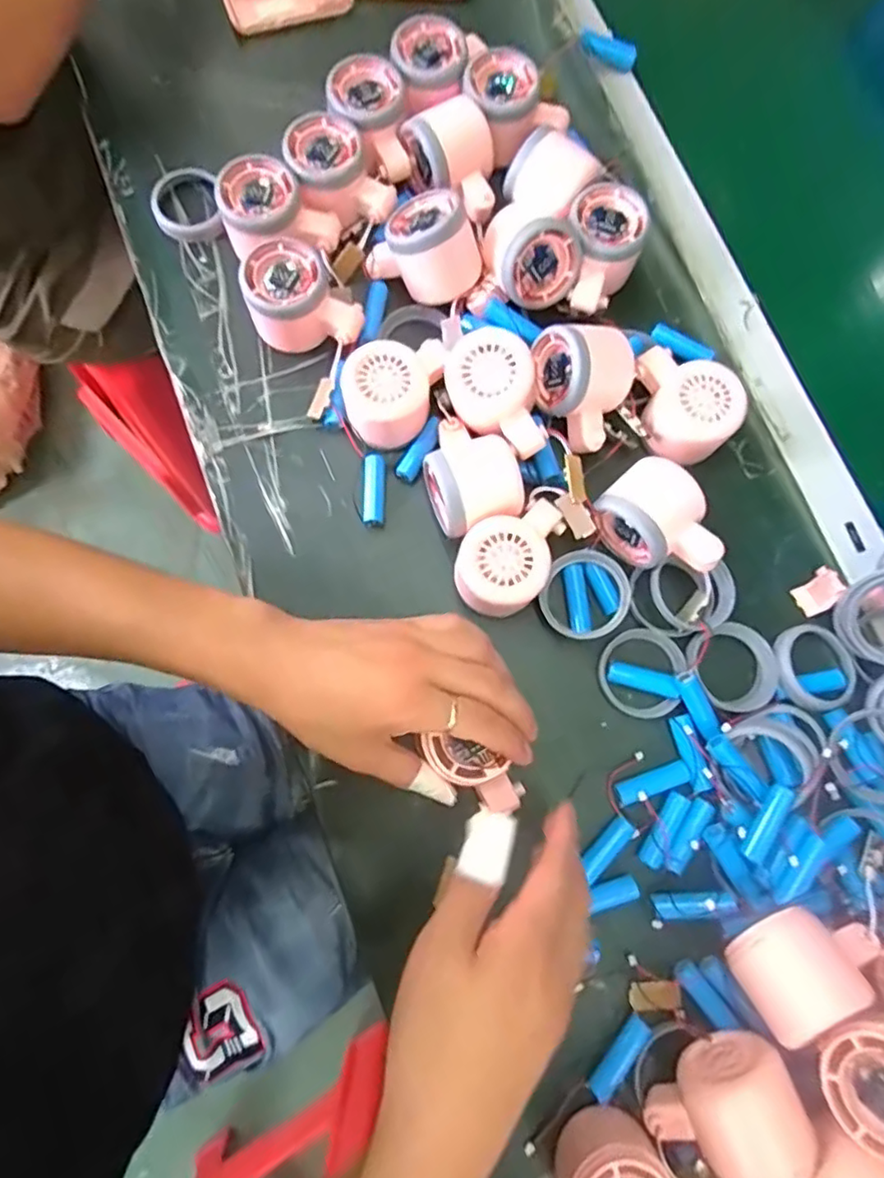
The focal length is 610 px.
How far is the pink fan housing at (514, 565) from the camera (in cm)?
40.7
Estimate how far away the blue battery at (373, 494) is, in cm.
43.9
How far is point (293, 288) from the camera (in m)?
0.411
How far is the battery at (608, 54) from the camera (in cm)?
49.4
